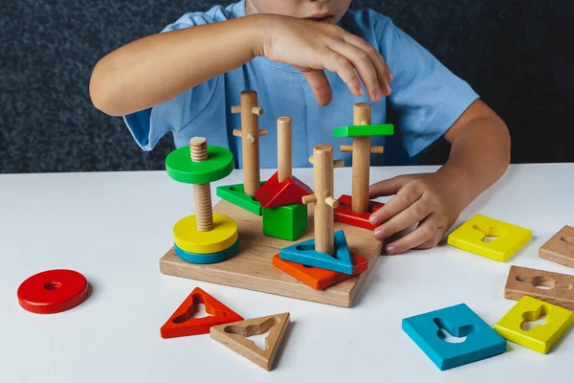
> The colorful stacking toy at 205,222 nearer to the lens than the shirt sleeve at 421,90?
yes
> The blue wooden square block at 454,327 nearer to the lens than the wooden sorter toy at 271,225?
yes
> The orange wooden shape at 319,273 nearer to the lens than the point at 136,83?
yes
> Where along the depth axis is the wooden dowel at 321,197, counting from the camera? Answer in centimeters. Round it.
around 80 centimeters
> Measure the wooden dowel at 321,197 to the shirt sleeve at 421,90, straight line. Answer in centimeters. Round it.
around 38 centimeters
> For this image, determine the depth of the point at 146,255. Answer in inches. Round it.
around 34 inches
